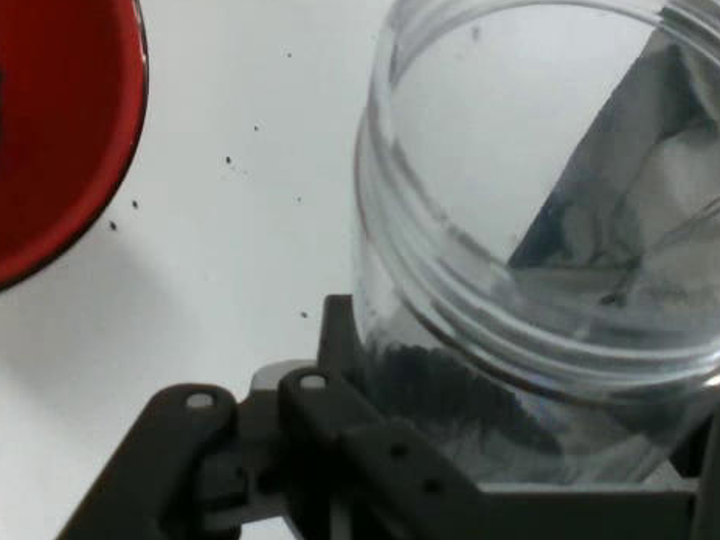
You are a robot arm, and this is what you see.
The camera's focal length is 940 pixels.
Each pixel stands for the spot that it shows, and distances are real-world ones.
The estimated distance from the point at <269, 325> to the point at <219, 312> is 25 millimetres.
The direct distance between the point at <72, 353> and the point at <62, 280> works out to 26 millimetres.
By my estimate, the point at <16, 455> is 321 millimetres from the camera.
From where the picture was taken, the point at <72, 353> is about 335 millimetres away.
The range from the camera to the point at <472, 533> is 103 millimetres.
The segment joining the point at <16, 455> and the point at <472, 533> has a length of 255 millimetres.
